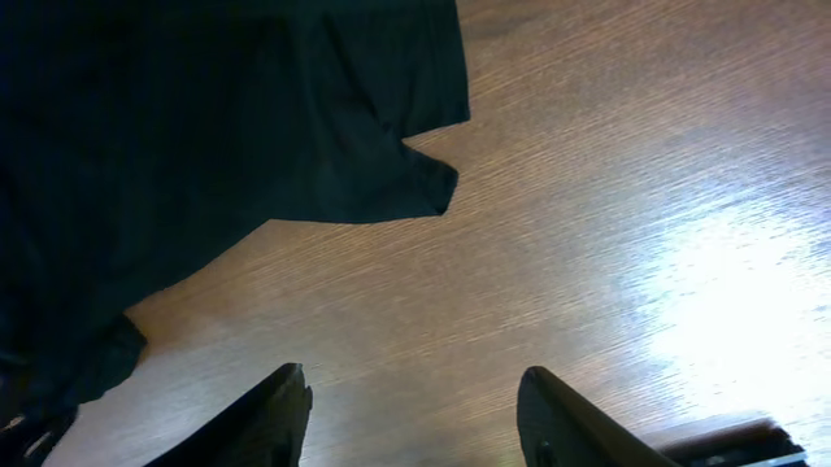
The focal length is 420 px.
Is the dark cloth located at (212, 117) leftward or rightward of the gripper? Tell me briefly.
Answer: Hmm, left.
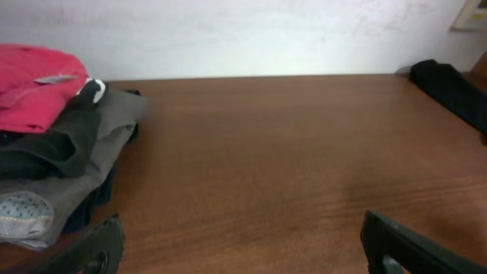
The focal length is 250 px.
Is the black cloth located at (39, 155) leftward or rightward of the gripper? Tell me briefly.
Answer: Hmm, left.
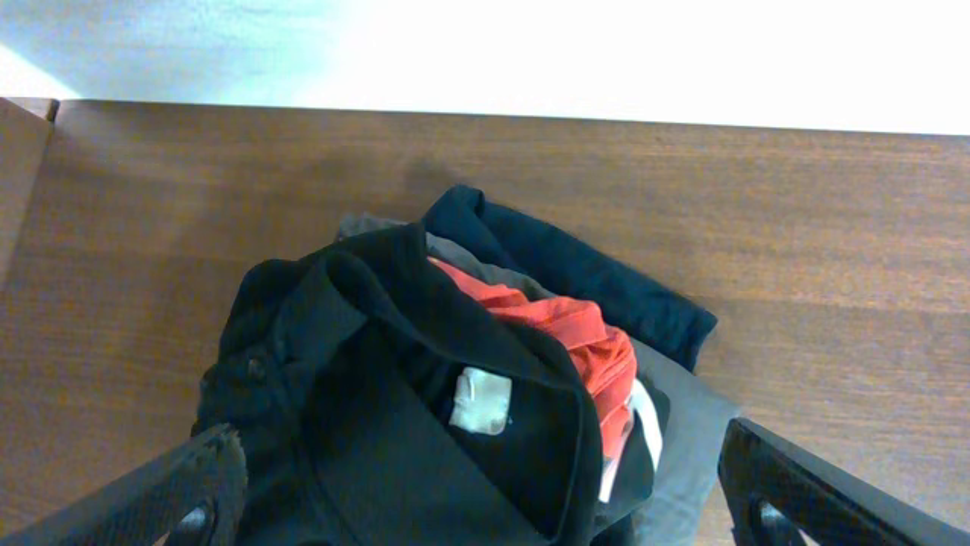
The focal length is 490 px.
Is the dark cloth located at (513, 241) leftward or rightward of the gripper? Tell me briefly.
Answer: Hmm, right.
